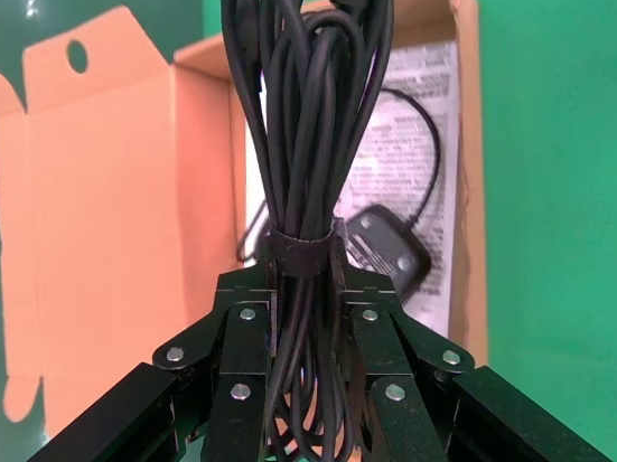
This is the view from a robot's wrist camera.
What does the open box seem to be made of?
It seems to be made of cardboard.
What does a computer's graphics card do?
It produces the images that are shown on the screen.
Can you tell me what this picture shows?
A black gripper holds a bundled black cable above an open cardboard box that has a printed sheet and a small black device inside.
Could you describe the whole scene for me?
A black two-fingered gripper is holding a looped bundle of black cable fastened with a strap. Beneath it is an open cardboard box containing a white sheet covered in print and a small black object with a cord. The box rests on a green surface.
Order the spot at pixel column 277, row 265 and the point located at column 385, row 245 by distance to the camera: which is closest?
The spot at pixel column 277, row 265
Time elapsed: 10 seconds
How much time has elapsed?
10 seconds have elapsed.
